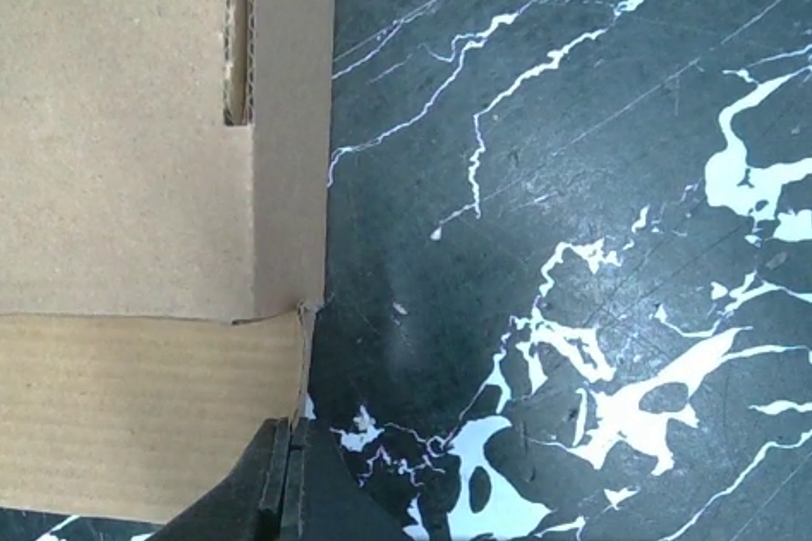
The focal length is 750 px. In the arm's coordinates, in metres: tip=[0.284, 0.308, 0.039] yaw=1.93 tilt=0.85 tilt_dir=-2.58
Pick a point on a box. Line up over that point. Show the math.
Box: at (38, 91)
Spot straight below the gripper: (314, 421)
Error right in the image ~ -0.032 m
Error up in the image ~ 0.060 m
Image right, in the arm's axes = (cos(yaw), sin(yaw)) = (cos(1.93), sin(1.93)) = (-0.352, 0.936)
Image up, in the arm's axes = (-sin(yaw), cos(yaw)) = (-0.936, -0.352)
Move = error right * image right + error up * image up = -0.032 * (-0.352, 0.936) + 0.060 * (-0.936, -0.352) = (-0.045, -0.051) m
New position = tip + move = (0.284, 0.308) + (-0.045, -0.051) = (0.239, 0.257) m
Length of the move = sqrt((-0.045)**2 + (-0.051)**2) = 0.068 m
Already lined up (within 0.02 m)? 0.068 >= 0.02, so no
